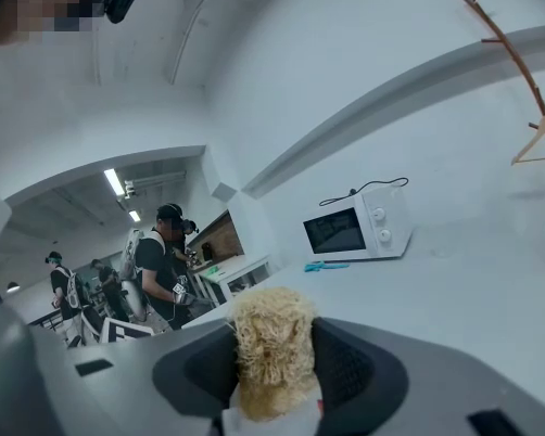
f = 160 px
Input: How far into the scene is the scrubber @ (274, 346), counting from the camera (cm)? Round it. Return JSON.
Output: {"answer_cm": 9}
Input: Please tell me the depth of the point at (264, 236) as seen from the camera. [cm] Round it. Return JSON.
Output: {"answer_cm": 175}
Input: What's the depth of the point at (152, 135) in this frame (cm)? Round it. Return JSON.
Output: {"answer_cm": 138}
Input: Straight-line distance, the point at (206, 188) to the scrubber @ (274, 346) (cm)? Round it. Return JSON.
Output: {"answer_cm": 279}
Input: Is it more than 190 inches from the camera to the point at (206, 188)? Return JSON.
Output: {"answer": false}
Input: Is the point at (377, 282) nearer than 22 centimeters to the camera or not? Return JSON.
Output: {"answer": false}
